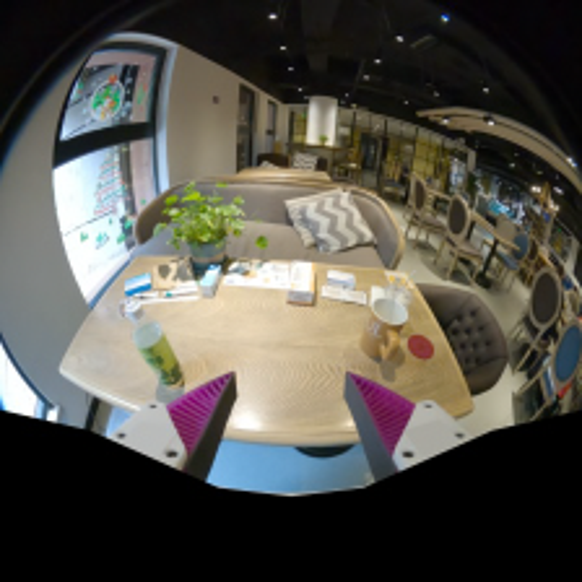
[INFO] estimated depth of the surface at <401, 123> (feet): 14.1
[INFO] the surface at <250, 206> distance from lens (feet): 5.3
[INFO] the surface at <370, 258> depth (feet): 4.4
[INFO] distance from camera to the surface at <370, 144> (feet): 16.2
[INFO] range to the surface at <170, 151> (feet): 4.9
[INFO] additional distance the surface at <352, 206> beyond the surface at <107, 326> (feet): 3.0
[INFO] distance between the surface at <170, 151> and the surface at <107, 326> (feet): 5.7
